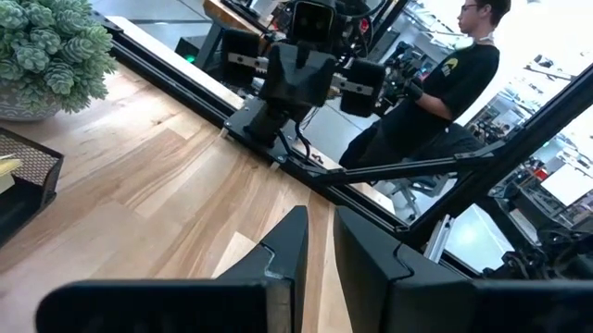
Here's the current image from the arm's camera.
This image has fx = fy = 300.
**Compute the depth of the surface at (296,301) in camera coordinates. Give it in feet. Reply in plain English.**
The camera is 0.2 ft from the surface at (296,301).

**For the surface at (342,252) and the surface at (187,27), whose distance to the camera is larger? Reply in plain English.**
Probably the surface at (187,27).

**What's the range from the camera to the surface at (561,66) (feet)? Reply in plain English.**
Somewhere near 11.8 ft.

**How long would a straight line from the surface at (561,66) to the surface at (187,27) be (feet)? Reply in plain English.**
14.9 ft

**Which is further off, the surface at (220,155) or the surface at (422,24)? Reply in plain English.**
Looks like the surface at (422,24).

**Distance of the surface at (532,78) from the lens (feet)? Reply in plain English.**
12.4 ft from the camera.

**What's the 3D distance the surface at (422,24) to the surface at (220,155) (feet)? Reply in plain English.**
I'd say 11.6 ft.

